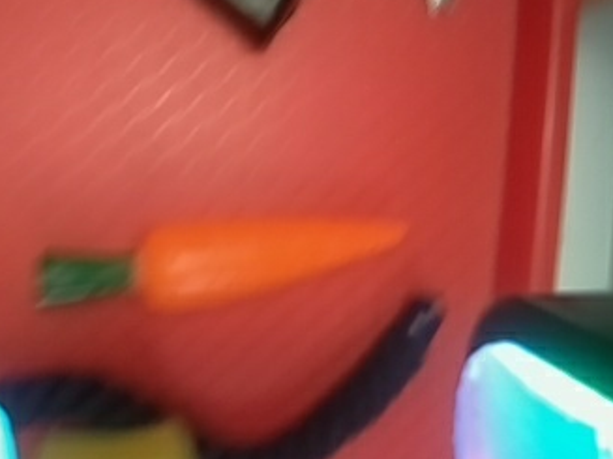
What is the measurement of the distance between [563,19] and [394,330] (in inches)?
5.29

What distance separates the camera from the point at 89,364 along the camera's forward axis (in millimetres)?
220

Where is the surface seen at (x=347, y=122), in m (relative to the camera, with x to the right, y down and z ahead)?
(0.016, -0.040, 0.235)

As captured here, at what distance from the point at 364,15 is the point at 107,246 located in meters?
0.13

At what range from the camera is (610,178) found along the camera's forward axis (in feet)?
0.84

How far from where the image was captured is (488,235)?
0.820ft

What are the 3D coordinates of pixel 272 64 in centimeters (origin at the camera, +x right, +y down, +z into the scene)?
(-1.2, -6.1, 22.8)

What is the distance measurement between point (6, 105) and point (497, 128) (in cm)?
18.7

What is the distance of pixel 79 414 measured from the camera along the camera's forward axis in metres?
0.21

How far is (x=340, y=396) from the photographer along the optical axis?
0.767 ft

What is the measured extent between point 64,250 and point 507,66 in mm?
184

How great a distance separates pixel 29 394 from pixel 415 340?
0.453 feet

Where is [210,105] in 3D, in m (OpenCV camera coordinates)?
(-0.035, -0.045, 0.224)

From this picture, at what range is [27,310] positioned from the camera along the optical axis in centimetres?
21.5

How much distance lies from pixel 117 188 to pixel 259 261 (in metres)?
0.06

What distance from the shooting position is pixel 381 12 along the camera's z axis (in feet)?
0.77

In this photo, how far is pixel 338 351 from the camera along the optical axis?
24.0 centimetres

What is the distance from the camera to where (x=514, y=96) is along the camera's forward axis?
248 millimetres
